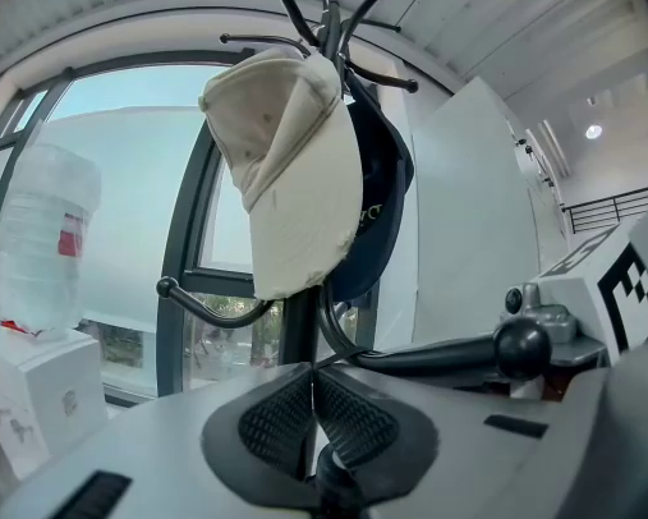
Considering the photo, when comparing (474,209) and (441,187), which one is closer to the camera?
(474,209)

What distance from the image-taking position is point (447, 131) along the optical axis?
60.1 centimetres

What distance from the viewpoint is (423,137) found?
728 millimetres

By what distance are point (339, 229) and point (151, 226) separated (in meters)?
0.955

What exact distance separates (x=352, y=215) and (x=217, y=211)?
0.863 metres

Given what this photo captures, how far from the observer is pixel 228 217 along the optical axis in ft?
2.624

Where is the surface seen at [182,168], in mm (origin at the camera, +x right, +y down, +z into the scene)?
(-665, -447, 738)

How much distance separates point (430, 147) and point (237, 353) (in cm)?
123.3

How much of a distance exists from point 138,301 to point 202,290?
31.7cm

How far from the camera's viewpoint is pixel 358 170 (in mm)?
106

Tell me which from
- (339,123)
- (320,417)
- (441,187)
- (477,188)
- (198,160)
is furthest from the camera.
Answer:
(198,160)

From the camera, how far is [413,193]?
0.777 meters

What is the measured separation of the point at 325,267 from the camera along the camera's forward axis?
10.6cm

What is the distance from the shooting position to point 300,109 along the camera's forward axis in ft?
0.338

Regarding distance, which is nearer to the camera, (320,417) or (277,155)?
(320,417)

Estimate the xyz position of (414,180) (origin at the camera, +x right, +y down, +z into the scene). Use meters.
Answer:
(0.395, -0.343, 0.776)

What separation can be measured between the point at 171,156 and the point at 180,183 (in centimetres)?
24.3

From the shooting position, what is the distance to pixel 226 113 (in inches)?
5.28

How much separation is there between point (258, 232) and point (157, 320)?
784 millimetres

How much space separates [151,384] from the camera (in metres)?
0.588

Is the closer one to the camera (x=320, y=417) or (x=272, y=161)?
(x=320, y=417)

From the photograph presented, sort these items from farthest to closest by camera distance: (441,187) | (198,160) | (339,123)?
1. (198,160)
2. (441,187)
3. (339,123)

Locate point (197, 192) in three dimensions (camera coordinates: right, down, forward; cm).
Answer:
(-52.8, -29.1, 69.8)
